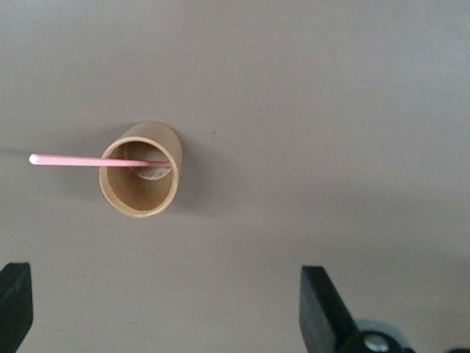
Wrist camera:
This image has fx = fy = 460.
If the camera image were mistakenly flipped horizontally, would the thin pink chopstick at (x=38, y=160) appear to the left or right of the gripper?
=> Right
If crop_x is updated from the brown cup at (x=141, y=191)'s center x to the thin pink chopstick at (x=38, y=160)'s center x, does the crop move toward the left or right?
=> Left
